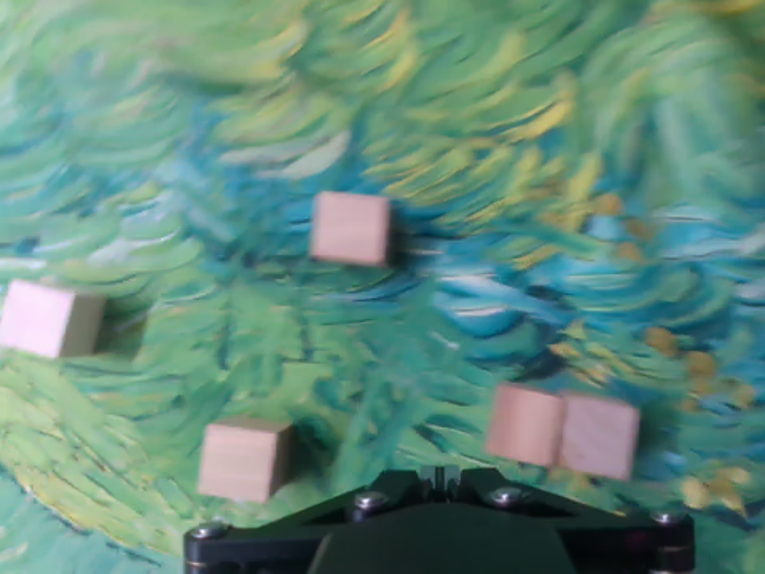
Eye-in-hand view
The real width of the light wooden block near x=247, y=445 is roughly 3.8 cm.
